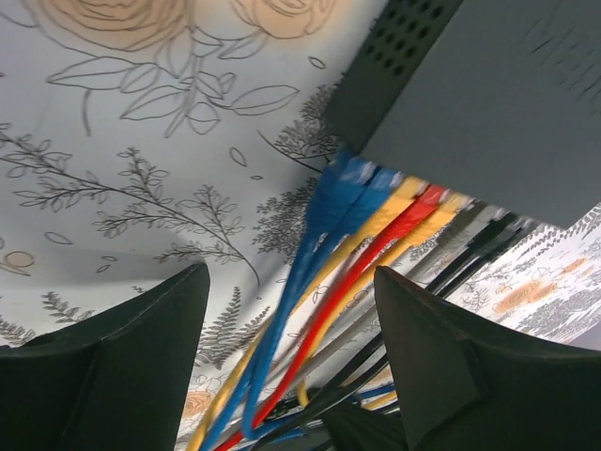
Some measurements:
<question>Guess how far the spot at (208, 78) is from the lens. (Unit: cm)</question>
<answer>~9.8 centimeters</answer>
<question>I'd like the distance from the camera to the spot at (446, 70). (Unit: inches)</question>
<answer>~3.7 inches</answer>
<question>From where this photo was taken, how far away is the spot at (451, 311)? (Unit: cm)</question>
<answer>~9.5 centimeters</answer>
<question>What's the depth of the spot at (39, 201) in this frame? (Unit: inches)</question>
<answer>~4.1 inches</answer>
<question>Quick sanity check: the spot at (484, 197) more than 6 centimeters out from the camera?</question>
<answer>Yes</answer>
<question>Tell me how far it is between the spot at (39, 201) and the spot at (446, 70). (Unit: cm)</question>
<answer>~11.7 centimeters</answer>
